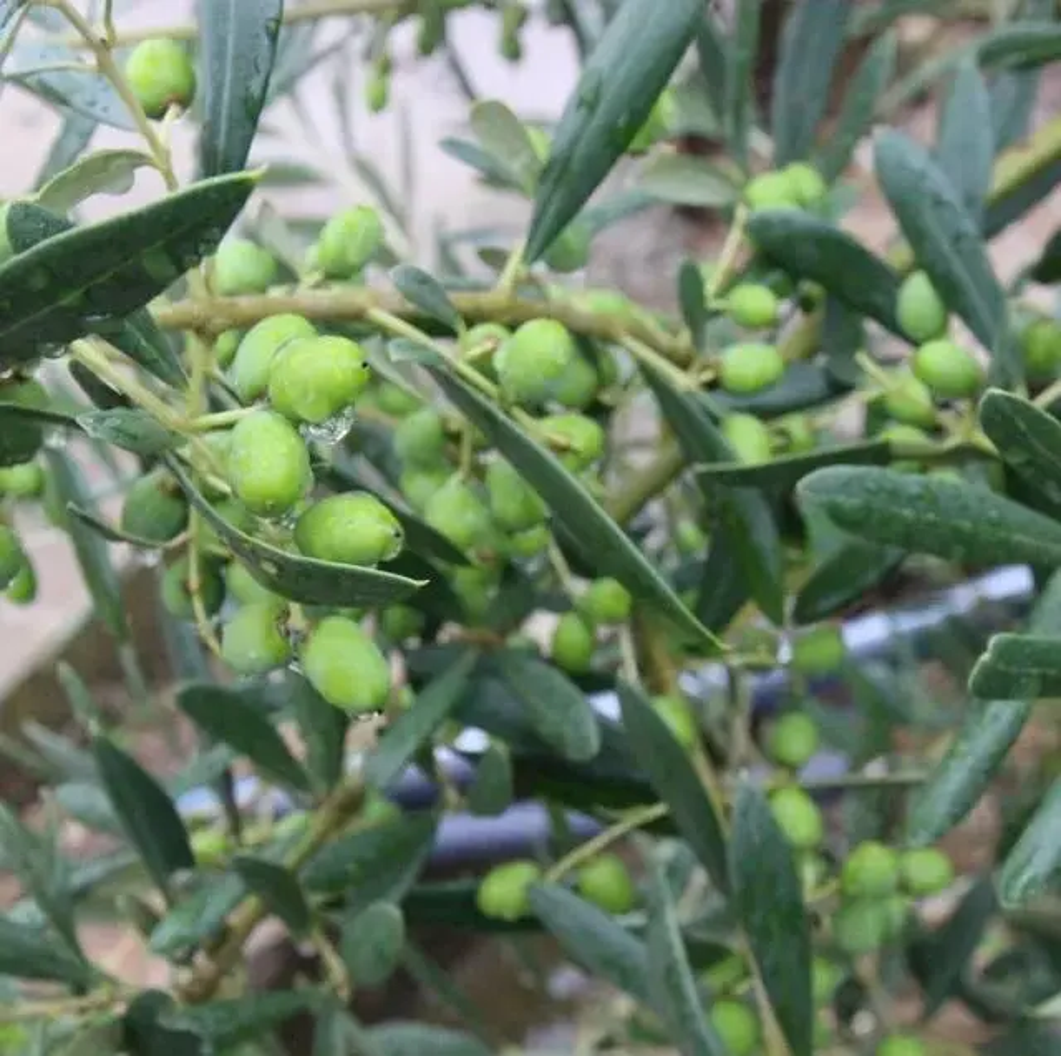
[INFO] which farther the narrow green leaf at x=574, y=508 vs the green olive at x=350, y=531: The narrow green leaf.
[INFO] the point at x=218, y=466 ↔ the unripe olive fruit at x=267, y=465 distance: 2.7 cm.
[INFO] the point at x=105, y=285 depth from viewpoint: 31.6 cm.
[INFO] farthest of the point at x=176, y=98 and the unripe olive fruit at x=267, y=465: The point at x=176, y=98.
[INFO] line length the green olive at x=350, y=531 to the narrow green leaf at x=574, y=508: 6.5 cm.
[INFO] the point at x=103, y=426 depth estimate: 33.4 cm.
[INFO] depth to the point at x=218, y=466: 34.8 cm.
